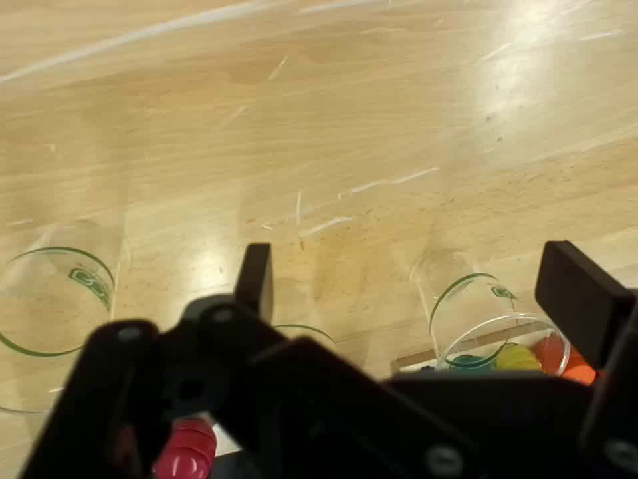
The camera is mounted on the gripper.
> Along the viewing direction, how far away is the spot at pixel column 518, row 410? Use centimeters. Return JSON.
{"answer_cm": 8.6}
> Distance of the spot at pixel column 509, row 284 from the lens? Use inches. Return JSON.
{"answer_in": 16.9}
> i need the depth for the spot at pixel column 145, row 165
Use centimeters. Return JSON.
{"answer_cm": 33.3}
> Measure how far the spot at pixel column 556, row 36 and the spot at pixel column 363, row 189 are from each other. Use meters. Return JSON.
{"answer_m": 0.165}
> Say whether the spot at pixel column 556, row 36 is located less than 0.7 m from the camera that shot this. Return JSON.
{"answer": true}
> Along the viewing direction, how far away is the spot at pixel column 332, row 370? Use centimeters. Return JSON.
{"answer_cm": 8.9}
